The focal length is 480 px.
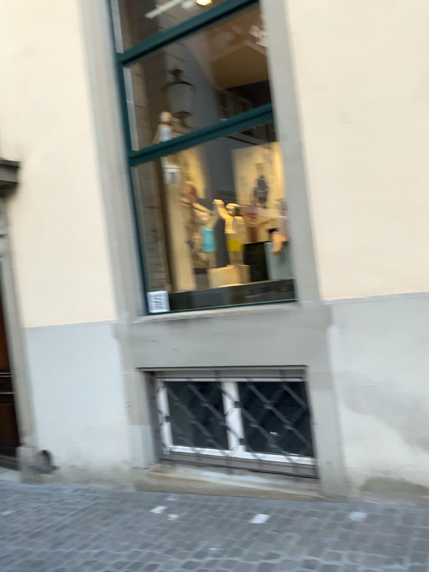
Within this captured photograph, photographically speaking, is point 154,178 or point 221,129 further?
point 154,178

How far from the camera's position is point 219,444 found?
12.2ft

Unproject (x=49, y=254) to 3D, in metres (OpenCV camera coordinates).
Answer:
(-1.57, -0.24, 4.57)

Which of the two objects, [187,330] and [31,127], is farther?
[31,127]

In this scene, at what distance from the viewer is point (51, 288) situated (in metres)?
4.58

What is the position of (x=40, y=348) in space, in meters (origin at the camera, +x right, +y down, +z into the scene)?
(-1.71, 0.68, 4.71)

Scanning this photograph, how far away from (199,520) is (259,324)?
1.37 meters

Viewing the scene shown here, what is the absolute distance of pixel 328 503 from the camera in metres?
3.06

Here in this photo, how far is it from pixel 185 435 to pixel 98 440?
2.92 feet

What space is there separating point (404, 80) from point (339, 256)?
107cm

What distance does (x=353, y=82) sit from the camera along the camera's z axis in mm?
2887

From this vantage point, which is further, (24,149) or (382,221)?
(24,149)

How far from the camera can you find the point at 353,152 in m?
2.91

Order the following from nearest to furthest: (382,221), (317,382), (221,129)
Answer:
(382,221) → (317,382) → (221,129)

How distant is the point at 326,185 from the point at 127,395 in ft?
7.83

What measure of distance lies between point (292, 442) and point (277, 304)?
1.13 metres

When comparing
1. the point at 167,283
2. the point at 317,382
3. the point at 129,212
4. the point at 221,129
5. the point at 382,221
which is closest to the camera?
the point at 382,221

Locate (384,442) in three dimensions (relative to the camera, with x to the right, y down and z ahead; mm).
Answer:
(1030, 981, 2879)

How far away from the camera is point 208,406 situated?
13.2ft

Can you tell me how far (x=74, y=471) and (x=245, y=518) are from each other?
2078 mm

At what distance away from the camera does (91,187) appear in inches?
166

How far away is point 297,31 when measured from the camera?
121 inches

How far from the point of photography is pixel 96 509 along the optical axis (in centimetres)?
371
